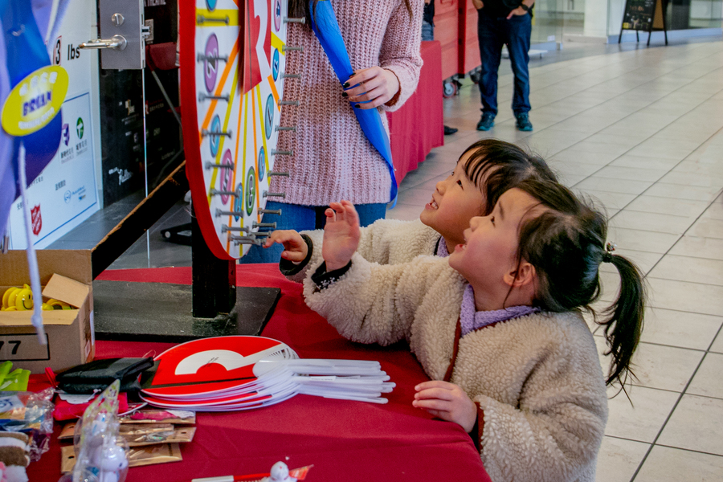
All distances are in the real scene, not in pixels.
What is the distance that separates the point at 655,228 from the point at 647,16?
8.88 metres

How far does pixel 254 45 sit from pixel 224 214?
0.23 meters

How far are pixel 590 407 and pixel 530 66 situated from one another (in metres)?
9.27

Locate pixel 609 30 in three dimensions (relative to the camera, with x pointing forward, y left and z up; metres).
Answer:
(11.73, -4.11, 3.48)

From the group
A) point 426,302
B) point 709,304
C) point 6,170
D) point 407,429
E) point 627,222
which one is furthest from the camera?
point 627,222

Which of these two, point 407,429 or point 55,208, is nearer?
point 407,429

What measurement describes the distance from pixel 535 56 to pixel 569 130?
15.7 ft

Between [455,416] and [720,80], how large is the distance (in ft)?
28.4

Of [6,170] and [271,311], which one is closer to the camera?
[6,170]

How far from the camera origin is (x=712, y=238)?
3.63 meters

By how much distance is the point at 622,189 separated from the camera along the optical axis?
4.38m

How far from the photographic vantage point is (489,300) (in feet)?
3.42

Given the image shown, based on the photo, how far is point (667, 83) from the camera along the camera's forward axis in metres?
8.10

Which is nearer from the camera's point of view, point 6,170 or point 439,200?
point 6,170

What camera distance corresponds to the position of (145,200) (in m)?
1.18

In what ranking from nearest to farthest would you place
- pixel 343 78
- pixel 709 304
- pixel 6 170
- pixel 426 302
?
1. pixel 6 170
2. pixel 426 302
3. pixel 343 78
4. pixel 709 304

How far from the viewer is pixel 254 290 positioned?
123 centimetres

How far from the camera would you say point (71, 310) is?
2.93 feet

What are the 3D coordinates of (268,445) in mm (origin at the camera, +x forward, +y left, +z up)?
(806, 106, -233)

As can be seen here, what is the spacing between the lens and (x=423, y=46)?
4734 mm

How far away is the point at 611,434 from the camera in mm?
2047

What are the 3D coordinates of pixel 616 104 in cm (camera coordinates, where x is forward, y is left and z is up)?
(699, -252, 135)

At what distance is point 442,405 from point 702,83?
8.35 m
